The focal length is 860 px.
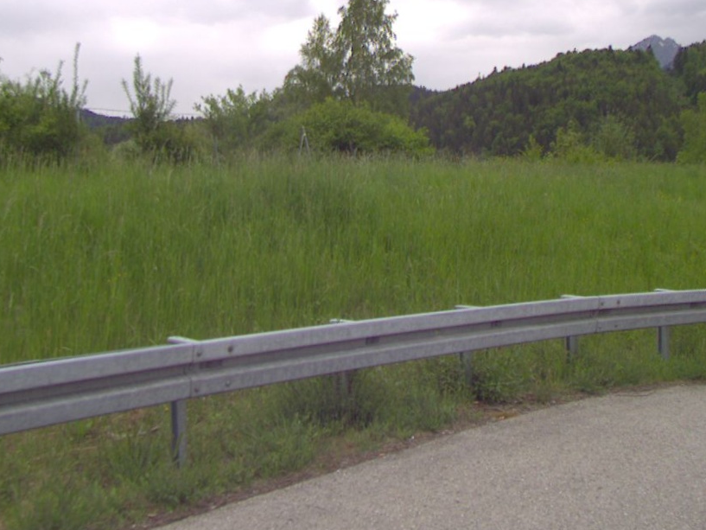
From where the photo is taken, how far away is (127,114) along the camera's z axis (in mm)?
16715

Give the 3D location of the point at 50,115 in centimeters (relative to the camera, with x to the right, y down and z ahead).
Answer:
(-545, -258, 1486)

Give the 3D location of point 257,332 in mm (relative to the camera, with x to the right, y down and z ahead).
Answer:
(-891, 594, 7908)

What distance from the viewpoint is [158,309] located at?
7.57 m

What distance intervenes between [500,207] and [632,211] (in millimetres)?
2446

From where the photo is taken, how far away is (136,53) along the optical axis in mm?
17084

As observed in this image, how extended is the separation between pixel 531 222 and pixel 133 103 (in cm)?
836

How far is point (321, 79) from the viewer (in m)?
45.2

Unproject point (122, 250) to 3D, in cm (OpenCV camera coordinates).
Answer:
(-232, -13, 842)

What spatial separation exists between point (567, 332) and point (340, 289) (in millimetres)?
2835

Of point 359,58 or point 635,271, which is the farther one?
point 359,58

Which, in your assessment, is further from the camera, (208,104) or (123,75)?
(208,104)

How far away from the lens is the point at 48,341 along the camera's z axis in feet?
21.5

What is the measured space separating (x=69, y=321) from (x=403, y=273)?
4.01 m

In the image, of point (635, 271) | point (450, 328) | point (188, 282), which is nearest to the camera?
point (450, 328)

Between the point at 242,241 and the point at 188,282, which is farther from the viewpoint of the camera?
the point at 242,241

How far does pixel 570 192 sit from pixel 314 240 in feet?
27.6

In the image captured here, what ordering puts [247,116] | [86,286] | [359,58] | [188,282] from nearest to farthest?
1. [86,286]
2. [188,282]
3. [247,116]
4. [359,58]

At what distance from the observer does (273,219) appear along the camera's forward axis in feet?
33.4

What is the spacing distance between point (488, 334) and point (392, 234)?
437 cm

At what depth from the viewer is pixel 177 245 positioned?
28.6 feet

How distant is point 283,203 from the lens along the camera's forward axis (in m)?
10.3

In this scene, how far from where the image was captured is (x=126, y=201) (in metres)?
9.64
